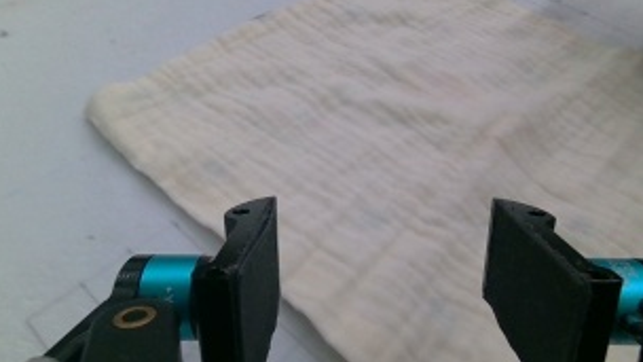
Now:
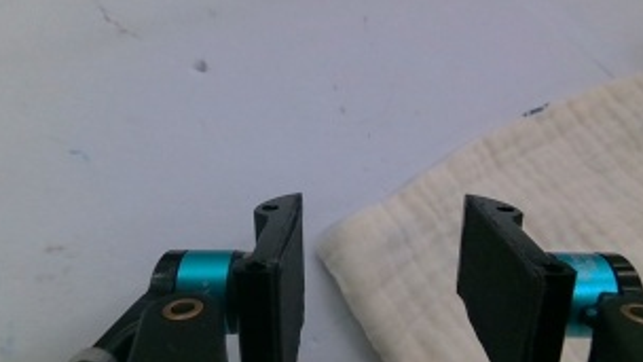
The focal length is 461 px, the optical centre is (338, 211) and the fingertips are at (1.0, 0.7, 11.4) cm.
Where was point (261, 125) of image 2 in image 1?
[51, 60]
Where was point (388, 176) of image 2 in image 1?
[142, 69]
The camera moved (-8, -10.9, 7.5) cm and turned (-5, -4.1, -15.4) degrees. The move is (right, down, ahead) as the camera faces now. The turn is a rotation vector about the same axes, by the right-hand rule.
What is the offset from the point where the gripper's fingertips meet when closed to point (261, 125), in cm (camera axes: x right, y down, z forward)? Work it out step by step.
In image 1: (51, 60)
Lens distortion: small
Without the rotation = (51, 60) rotated by (5, 4.1, 15.4) degrees = (139, -46)
Parallax in y = -46 - 125 = -171 px
Pixels from centre = -46 - 211 = -257 px
Depth = (focal length * move down - pixels from centre * move ahead) / parallax = (461 * (-10.9) - (-257) * 7.5) / (-171) = (-5024.9 - (-1927.5)) / (-171) = -3097.4 / (-171) = 18.1 cm
Right of the camera = (x - centre x) * depth / focal length = (261 - 338) * 18.1 / 461 = -3.0 cm
Down from the camera = (y - centre y) * depth / focal length = (125 - 211) * 18.1 / 461 = -3.4 cm
From the fingertips = (right, down, depth) - fingertips = (-3.0, -3.4, 18.1) - (1.0, 0.7, 11.4) = (-4.0, -4.1, 6.7) cm
Between the fingers? no
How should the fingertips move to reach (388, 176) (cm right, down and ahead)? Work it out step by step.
In image 1: (142, 69)
Lens distortion: small
Without the rotation = (142, 69) rotated by (5, 4.1, 15.4) degrees = (223, -16)
Parallax in y = -16 - 176 = -192 px
Pixels from centre = -16 - 211 = -227 px
Depth = (focal length * move down - pixels from centre * move ahead) / parallax = (461 * (-10.9) - (-227) * 7.5) / (-192) = (-5024.9 - (-1702.5)) / (-192) = -3322.4 / (-192) = 17.3 cm
Right of the camera = (x - centre x) * depth / focal length = (388 - 338) * 17.3 / 461 = 1.9 cm
Down from the camera = (y - centre y) * depth / focal length = (176 - 211) * 17.3 / 461 = -1.3 cm
From the fingertips = (right, down, depth) - fingertips = (1.9, -1.3, 17.3) - (1.0, 0.7, 11.4) = (0.9, -2.0, 5.9) cm
Between the fingers? no
